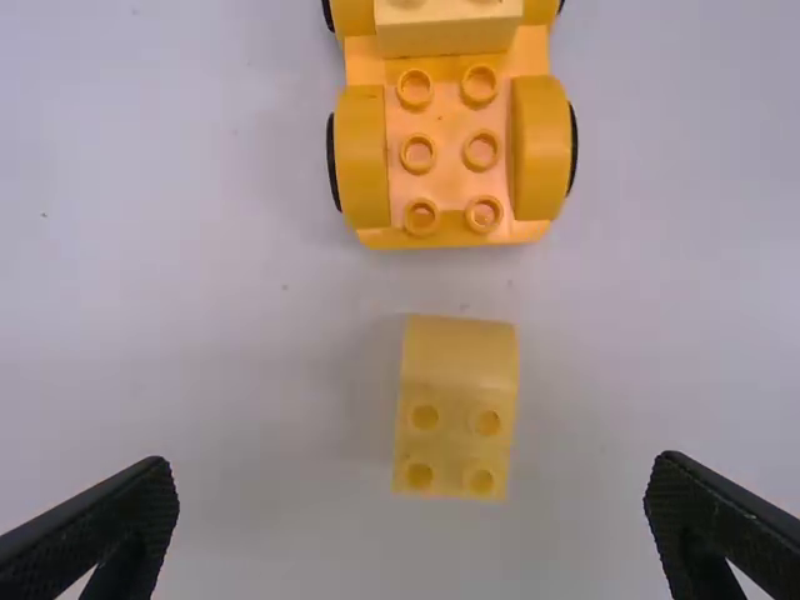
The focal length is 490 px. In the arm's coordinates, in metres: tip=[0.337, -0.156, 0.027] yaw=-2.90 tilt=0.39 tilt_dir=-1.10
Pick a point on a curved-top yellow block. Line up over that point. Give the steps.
Curved-top yellow block: at (455, 405)
Where the gripper would land: (426, 420)
Gap right in the image ≈ 0.008 m
Gap up in the image ≈ 0.004 m
Image right, in the arm's axes = (cos(yaw), sin(yaw)) = (cos(-2.90), sin(-2.90)) = (-0.971, -0.239)
Image up, in the arm's axes = (-sin(yaw), cos(yaw)) = (0.239, -0.971)
Move = gap right * image right + gap up * image up = 0.008 * (-0.971, -0.239) + 0.004 * (0.239, -0.971) = (-0.007, -0.006) m
Target = tip + move = (0.337, -0.156) + (-0.007, -0.006) = (0.330, -0.162) m
Distance to move = sqrt((-0.007)^2 + (-0.006)^2) = 0.009 m
Lined up to begin with (within 0.02 m)? 0.009 < 0.02, so yes
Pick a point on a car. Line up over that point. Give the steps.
Car: at (450, 163)
Where the gripper would land: (426, 420)
Gap right in the image ≈ 0.006 m
Gap up in the image ≈ 0.067 m
Image right, in the arm's axes = (cos(yaw), sin(yaw)) = (cos(-2.90), sin(-2.90)) = (-0.971, -0.239)
Image up, in the arm's axes = (-sin(yaw), cos(yaw)) = (0.239, -0.971)
Move = gap right * image right + gap up * image up = 0.006 * (-0.971, -0.239) + 0.067 * (0.239, -0.971) = (0.010, -0.066) m
Target = tip + move = (0.337, -0.156) + (0.010, -0.066) = (0.347, -0.222) m
Distance to move = sqrt(0.010^2 + (-0.066)^2) = 0.067 m
Lined up to begin with (within 0.02 m)? 0.067 >= 0.02, so no
